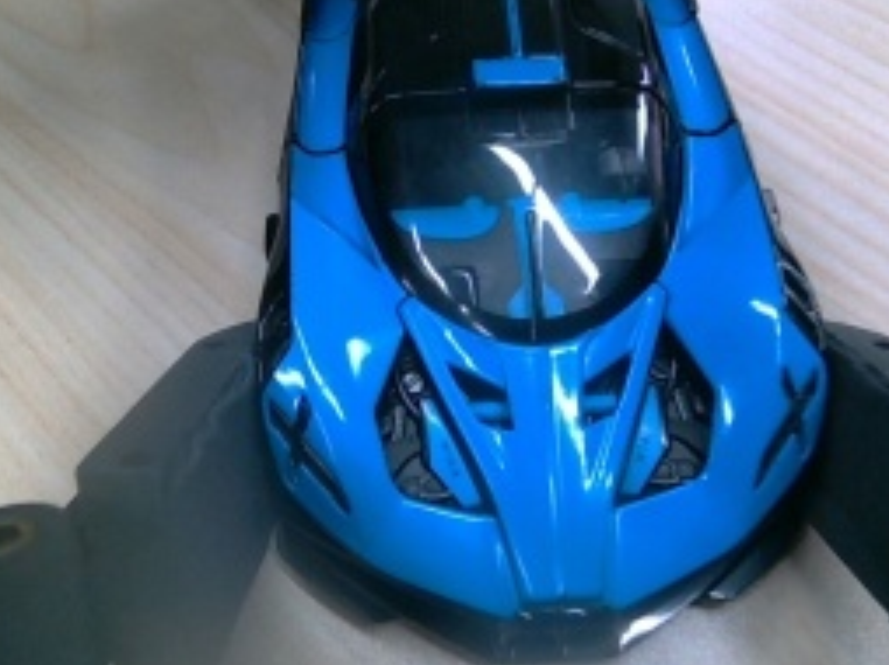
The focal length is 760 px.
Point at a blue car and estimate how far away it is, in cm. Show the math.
Pixel: (540, 327)
Edge pixels: (267, 283), (806, 283)
Span in the image = 806 − 267 = 539 px
True span ≈ 5.9 cm
Distance = focal length × true span ÷ span in the image = 760 × 5.9 ÷ 539 = 8.3 cm
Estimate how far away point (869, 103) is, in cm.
14.1
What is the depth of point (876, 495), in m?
0.07
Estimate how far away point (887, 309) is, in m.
0.12
